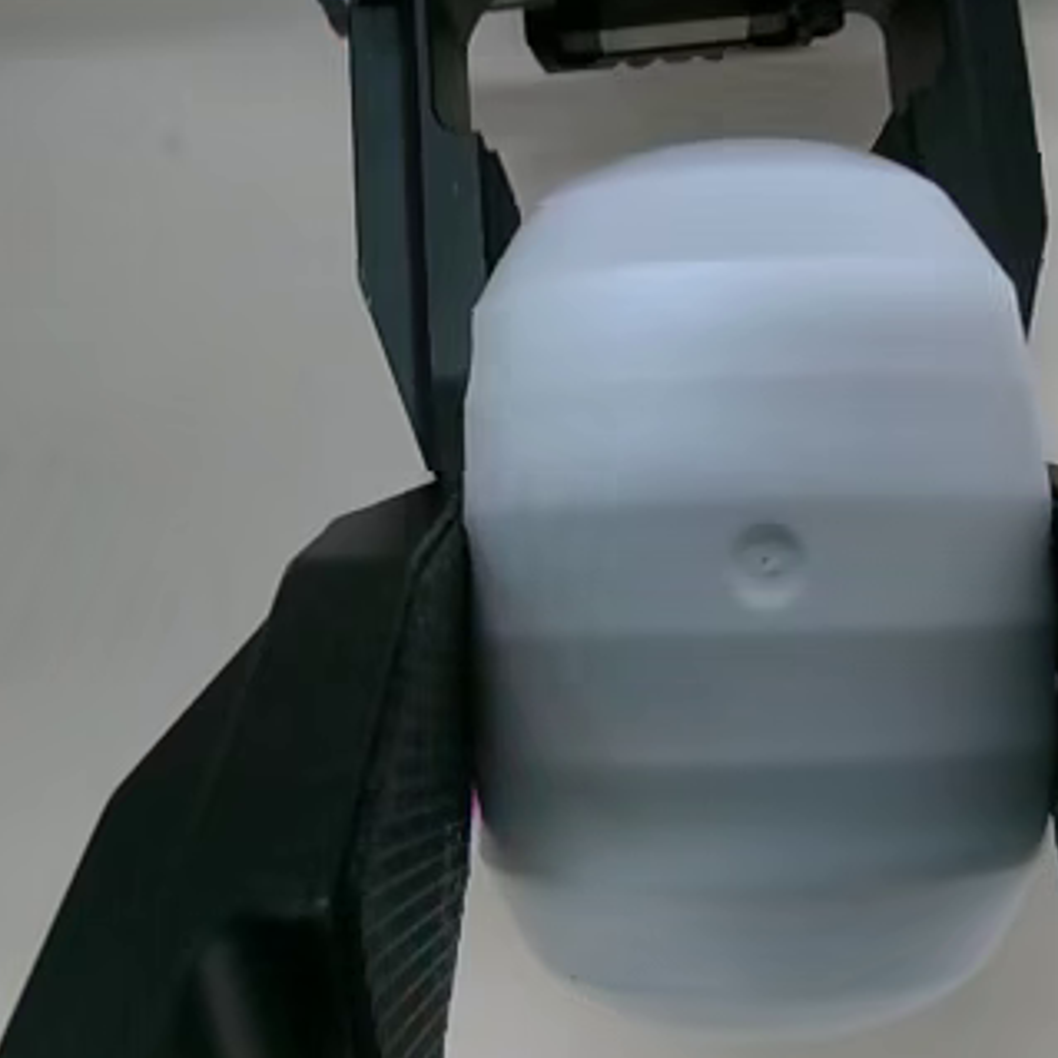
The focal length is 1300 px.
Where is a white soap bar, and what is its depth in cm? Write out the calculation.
Location: (761, 499)
Edge pixels: (480, 599), (1046, 574)
Apparent size = sqrt((1046 - 480)^2 + (599 - 574)^2) = 567 px
Actual size ≈ 3.8 cm
Depth = focal length * actual size / apparent size = 1300 * 3.8 / 567 = 8.7 cm
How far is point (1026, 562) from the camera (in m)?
0.086
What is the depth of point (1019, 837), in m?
0.087
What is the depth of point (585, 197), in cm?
9.3
